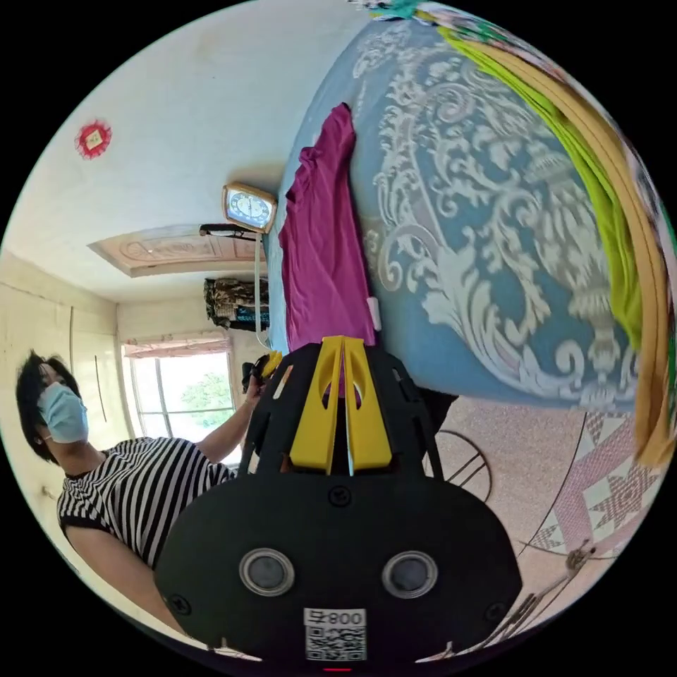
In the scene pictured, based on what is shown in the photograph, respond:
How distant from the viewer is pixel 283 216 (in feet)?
2.828

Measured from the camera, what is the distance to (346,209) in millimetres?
282

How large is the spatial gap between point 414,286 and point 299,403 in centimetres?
16.4

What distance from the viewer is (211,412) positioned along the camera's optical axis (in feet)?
11.041

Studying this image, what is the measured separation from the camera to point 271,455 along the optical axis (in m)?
0.059

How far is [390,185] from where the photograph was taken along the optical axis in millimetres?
199

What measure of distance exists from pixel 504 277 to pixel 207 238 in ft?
7.388

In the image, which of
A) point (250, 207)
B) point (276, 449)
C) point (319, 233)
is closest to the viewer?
point (276, 449)

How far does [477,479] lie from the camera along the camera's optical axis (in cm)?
56.4

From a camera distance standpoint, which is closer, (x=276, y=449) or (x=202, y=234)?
(x=276, y=449)

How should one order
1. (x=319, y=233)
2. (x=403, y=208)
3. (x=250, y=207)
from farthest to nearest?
(x=250, y=207)
(x=319, y=233)
(x=403, y=208)

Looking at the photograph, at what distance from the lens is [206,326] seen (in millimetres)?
3200

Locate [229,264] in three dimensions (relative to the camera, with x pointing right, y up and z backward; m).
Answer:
(-1.389, 1.051, -2.244)

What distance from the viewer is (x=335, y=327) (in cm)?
35.9

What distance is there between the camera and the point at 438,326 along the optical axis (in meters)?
0.162

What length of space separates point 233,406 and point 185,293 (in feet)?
7.539

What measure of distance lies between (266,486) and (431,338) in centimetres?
17.1

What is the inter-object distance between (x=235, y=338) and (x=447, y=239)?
378.8cm

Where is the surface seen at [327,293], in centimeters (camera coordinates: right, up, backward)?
(-1.7, 10.4, -39.3)

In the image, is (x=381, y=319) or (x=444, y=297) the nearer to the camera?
(x=444, y=297)

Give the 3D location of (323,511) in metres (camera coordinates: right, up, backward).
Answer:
(-0.003, -0.044, -0.041)

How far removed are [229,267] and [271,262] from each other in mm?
1491
